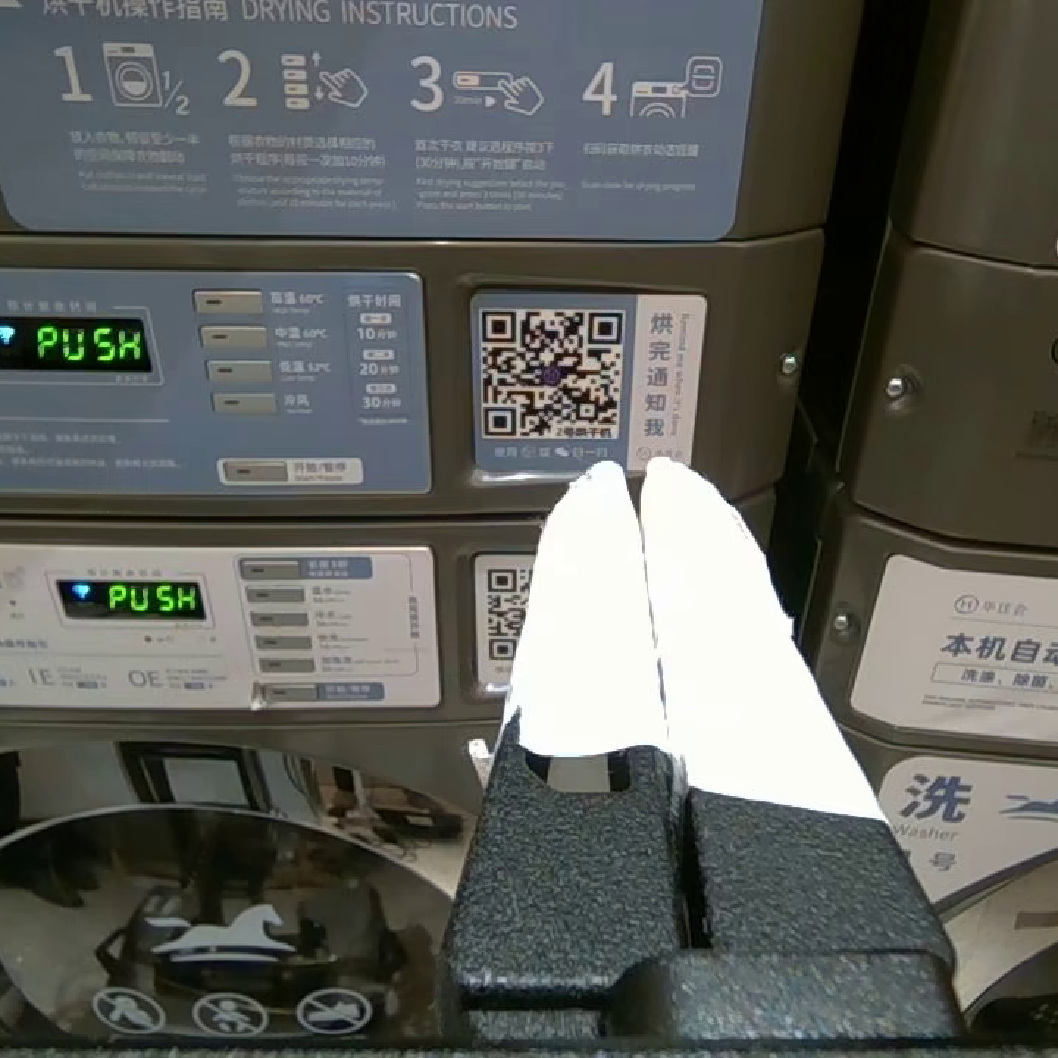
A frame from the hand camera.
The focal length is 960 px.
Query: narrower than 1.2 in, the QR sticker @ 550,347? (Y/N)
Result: N
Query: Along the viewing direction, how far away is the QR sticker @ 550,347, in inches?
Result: Close to 16.1 in.
